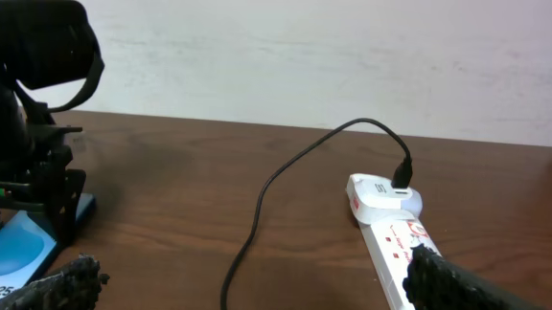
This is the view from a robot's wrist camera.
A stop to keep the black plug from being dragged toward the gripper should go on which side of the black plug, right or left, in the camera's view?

left

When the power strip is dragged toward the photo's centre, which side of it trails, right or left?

right

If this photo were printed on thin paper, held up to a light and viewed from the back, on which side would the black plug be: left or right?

left

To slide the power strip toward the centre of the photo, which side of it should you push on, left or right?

right

